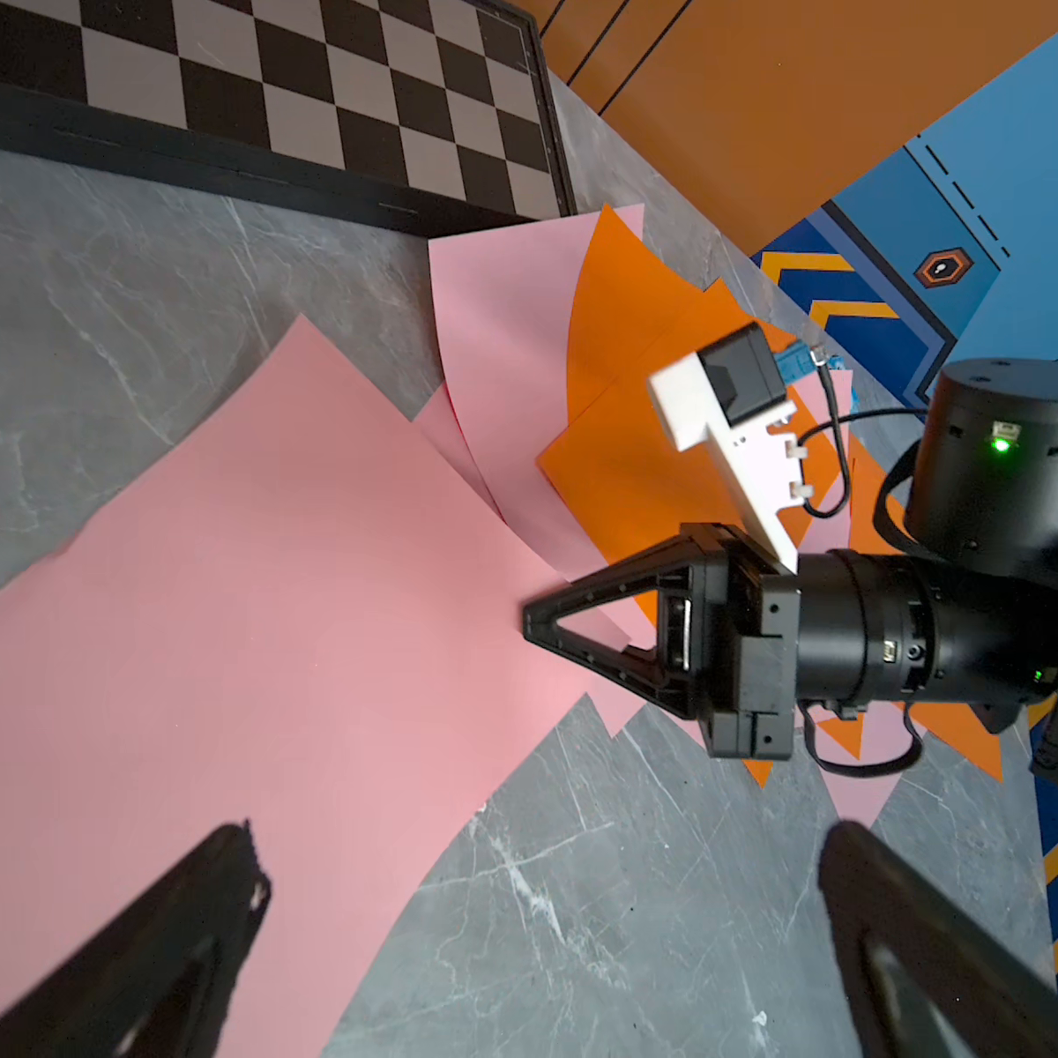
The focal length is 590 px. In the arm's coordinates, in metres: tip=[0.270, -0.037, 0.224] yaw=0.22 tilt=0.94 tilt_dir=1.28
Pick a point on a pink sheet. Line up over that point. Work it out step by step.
Pink sheet: at (264, 655)
Where the gripper would land: (275, 773)
Gap right in the picture ≈ -0.010 m
Gap up in the picture ≈ 0.046 m
Picture right, in the arm's axes = (cos(yaw), sin(yaw)) = (cos(0.22), sin(0.22)) = (0.976, 0.218)
Picture up, in the arm's axes = (-sin(yaw), cos(yaw)) = (-0.218, 0.976)
Move = gap right × picture right + gap up × picture up = -0.010 × (0.976, 0.218) + 0.046 × (-0.218, 0.976) = (-0.020, 0.043) m
Goal = tip + move = (0.270, -0.037) + (-0.020, 0.043) = (0.250, 0.006) m
Distance to move = √((-0.020)² + 0.043²) = 0.047 m
Lined up to begin with (within 0.02 m)? 0.047 ≥ 0.02, so no
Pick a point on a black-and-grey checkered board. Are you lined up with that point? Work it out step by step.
Black-and-grey checkered board: at (388, 90)
Where the gripper would land: (275, 773)
Gap right in the picture ≈ 0.007 m
Gap up in the picture ≈ 0.334 m
Picture right, in the arm's axes = (cos(yaw), sin(yaw)) = (cos(0.22), sin(0.22)) = (0.976, 0.218)
Picture up, in the arm's axes = (-sin(yaw), cos(yaw)) = (-0.218, 0.976)
Move = gap right × picture right + gap up × picture up = 0.007 × (0.976, 0.218) + 0.334 × (-0.218, 0.976) = (-0.066, 0.328) m
Goal = tip + move = (0.270, -0.037) + (-0.066, 0.328) = (0.204, 0.291) m
Distance to move = √((-0.066)² + 0.328²) = 0.335 m
Lined up (within 0.02 m)? 0.335 ≥ 0.02, so no
